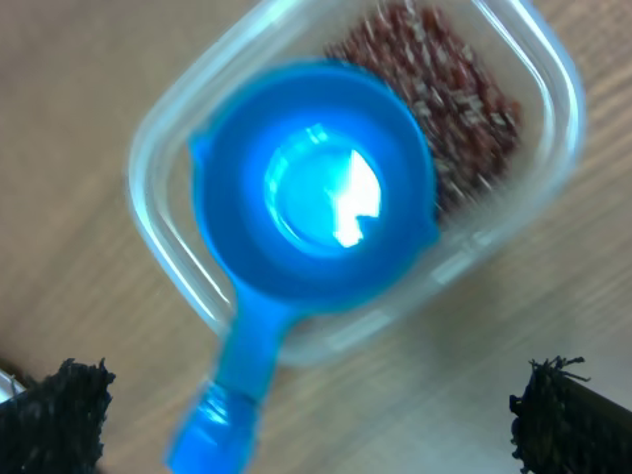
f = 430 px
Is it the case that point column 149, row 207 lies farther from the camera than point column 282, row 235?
yes

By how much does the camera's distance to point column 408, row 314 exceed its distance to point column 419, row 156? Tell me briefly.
That's about 75 mm.

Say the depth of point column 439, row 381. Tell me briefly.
Roughly 226 mm from the viewpoint.

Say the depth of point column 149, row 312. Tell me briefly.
Point column 149, row 312 sits about 248 mm away.

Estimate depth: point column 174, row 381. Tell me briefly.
Somewhere near 249 mm.

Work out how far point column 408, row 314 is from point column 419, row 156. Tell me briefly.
About 103 mm.

